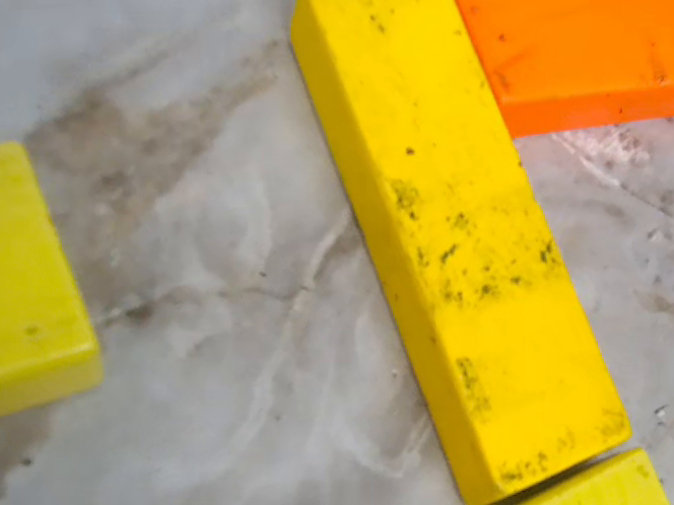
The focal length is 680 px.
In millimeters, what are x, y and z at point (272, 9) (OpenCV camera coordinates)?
(-10, -41, 141)

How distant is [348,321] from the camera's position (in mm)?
118

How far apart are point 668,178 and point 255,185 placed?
0.315ft

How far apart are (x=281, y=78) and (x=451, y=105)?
32mm

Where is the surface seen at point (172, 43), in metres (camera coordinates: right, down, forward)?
(-0.026, -0.032, 0.132)

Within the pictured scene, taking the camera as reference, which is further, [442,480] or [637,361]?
[637,361]

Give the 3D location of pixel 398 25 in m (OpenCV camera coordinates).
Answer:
(0.012, -0.036, 0.128)

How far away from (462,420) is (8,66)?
0.086 metres

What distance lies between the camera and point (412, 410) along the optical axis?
4.49 inches

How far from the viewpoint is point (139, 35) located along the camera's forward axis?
0.430 ft

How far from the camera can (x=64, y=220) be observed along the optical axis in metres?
0.114

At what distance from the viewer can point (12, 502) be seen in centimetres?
9.6

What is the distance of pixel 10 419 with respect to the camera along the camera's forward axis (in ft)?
0.330

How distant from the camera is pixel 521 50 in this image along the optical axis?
13.5cm

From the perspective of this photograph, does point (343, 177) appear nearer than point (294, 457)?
No

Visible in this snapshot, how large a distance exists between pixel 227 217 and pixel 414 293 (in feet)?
0.110

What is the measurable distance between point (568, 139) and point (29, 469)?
0.382ft

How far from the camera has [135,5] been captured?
0.437 feet

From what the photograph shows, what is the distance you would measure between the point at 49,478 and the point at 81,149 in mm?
47

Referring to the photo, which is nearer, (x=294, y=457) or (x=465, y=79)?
(x=294, y=457)

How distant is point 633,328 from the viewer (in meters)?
0.133
